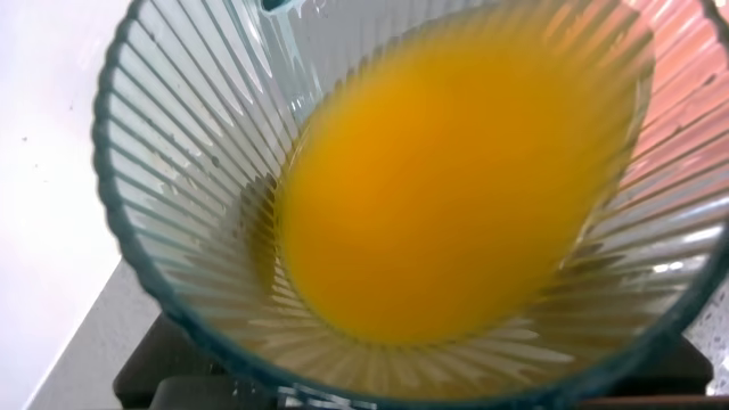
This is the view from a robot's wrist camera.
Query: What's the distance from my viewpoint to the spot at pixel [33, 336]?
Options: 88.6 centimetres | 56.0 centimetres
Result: 56.0 centimetres
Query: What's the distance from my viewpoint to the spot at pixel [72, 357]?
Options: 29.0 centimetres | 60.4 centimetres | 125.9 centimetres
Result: 60.4 centimetres
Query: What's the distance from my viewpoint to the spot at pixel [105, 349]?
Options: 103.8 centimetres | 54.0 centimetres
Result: 54.0 centimetres
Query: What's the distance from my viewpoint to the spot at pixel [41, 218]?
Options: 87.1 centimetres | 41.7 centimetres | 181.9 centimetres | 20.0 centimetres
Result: 41.7 centimetres
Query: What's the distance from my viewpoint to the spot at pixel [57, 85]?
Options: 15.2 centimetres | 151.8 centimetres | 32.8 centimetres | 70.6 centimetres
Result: 32.8 centimetres
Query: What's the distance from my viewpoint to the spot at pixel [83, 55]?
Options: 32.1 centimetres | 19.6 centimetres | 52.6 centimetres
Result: 32.1 centimetres
